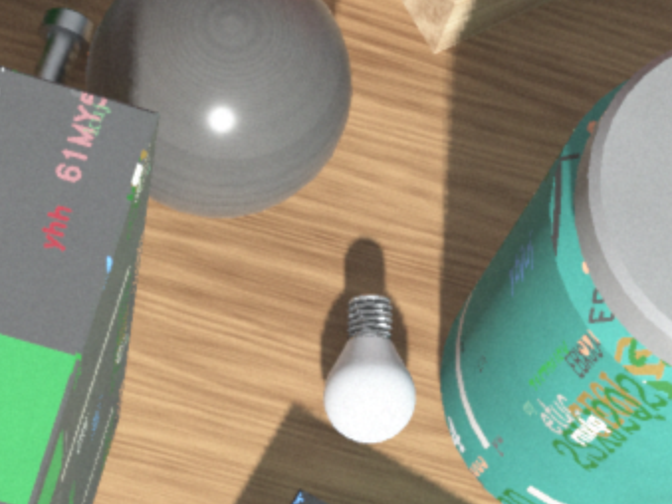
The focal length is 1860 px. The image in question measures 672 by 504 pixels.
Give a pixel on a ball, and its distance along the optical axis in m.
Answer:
[226,80], 0.461 m

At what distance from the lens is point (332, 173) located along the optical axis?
0.53m

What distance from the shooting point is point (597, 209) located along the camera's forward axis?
1.236 feet

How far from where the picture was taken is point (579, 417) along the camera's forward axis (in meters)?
0.42

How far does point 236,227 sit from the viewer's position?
0.52 metres

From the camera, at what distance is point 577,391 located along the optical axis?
1.349ft

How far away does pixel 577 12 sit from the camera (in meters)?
0.56

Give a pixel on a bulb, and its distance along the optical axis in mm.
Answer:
[369, 378], 484 mm
